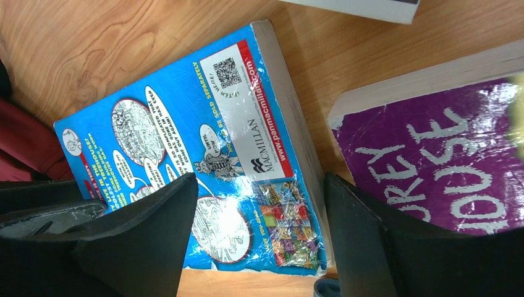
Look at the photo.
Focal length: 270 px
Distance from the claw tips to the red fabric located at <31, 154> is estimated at 22.2 centimeters.
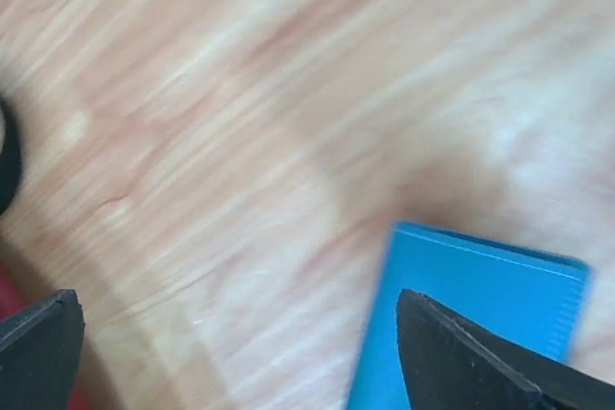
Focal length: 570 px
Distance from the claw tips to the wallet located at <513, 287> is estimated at 12.9 centimeters.
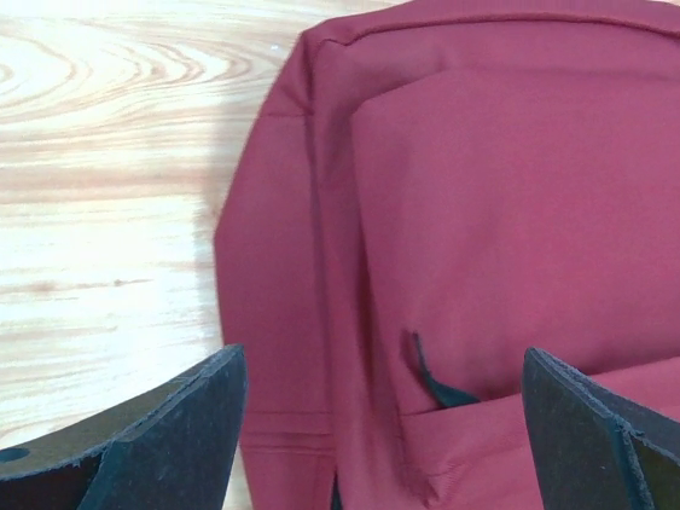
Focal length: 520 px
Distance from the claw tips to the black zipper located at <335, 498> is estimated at 12.0 centimeters.
